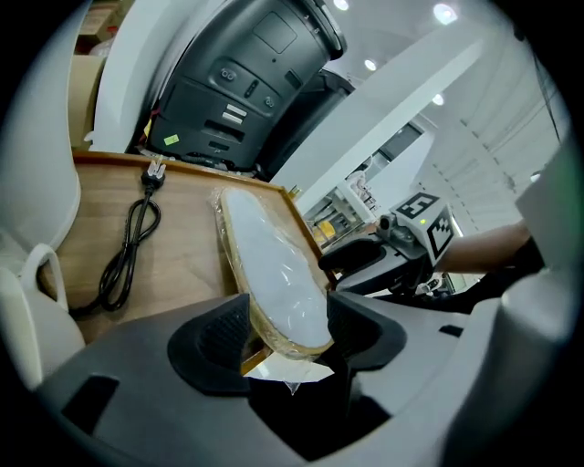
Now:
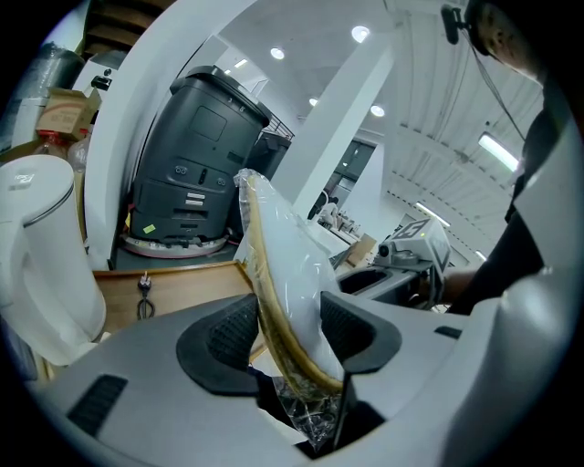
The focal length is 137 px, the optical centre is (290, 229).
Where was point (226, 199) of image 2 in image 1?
[268, 125]
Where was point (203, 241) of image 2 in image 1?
[229, 169]
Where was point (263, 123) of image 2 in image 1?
[331, 55]
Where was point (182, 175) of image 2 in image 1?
[228, 81]
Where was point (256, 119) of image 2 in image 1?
[327, 47]
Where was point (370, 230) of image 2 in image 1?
hidden
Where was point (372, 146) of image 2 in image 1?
[419, 131]
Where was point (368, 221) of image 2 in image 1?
[389, 205]
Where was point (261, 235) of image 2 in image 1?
moved
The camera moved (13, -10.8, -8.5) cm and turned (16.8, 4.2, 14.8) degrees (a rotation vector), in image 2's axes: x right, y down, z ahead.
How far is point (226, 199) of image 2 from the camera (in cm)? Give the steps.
In image 1: (268, 125)
Lens distortion: too large to triangulate
Depth by eye: about 82.3 cm
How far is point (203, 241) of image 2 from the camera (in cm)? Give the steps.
In image 1: (229, 169)
Lens distortion: too large to triangulate
Depth by eye: about 84.1 cm
